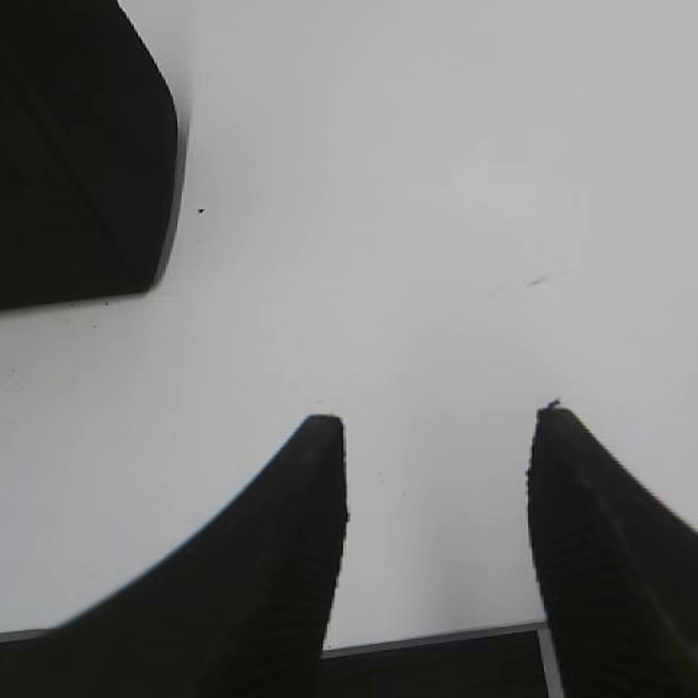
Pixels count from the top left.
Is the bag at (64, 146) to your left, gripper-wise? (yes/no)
yes
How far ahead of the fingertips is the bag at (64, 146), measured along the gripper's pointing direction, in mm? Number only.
195
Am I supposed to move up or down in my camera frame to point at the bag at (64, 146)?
up
